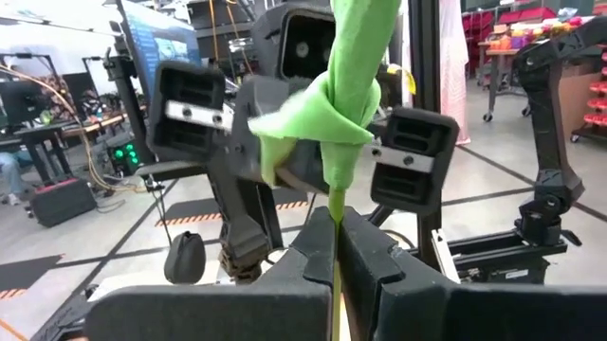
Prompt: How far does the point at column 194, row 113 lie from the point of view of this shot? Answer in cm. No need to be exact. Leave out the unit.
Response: 19

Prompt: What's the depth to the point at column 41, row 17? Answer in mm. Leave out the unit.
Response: 4278

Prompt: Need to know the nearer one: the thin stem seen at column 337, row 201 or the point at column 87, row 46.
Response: thin stem seen at column 337, row 201

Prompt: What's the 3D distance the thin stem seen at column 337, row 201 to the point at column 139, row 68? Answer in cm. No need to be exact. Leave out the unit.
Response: 113

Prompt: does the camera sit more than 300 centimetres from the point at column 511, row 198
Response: nope

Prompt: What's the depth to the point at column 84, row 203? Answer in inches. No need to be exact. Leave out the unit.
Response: 139

